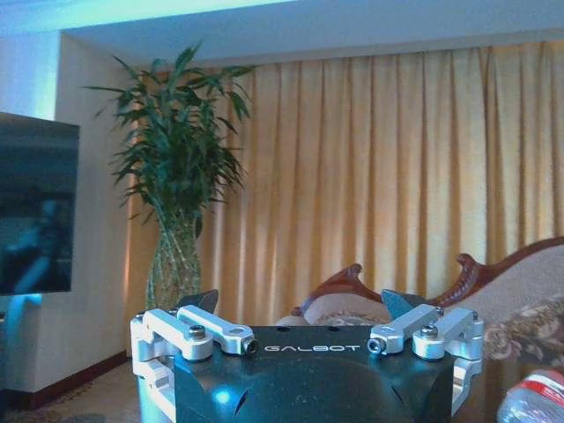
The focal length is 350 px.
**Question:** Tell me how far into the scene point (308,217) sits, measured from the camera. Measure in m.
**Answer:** 2.54 m

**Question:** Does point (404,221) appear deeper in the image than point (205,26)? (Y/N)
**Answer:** Y

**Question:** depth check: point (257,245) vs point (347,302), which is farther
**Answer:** point (257,245)

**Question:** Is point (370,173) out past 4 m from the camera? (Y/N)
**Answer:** N

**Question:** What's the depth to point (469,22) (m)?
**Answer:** 1.98 m

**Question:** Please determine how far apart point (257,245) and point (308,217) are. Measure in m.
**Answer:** 0.44 m

